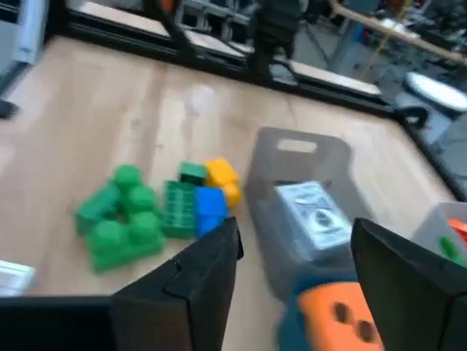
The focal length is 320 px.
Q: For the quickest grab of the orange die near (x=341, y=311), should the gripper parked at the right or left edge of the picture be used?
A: right
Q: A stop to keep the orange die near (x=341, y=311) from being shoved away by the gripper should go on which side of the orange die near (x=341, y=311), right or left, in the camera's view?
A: right
